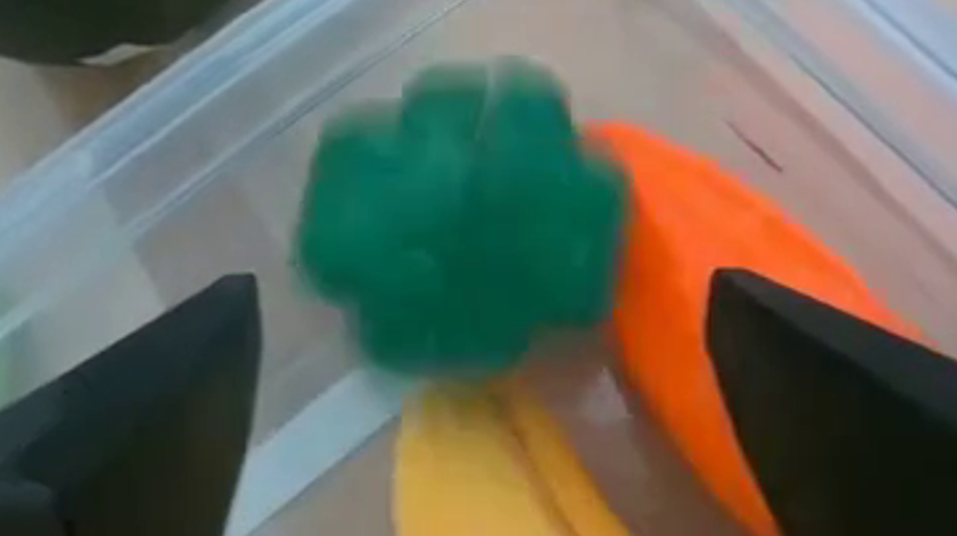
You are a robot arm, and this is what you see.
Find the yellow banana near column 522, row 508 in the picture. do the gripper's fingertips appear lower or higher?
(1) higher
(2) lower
(1)
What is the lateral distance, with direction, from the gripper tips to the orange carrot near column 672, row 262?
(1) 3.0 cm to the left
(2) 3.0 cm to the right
(2)
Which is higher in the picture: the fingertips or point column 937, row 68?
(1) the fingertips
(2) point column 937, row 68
(2)
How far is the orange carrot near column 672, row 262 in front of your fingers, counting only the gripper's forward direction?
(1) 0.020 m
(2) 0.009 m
(1)
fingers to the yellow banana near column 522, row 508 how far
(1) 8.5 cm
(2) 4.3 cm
(2)
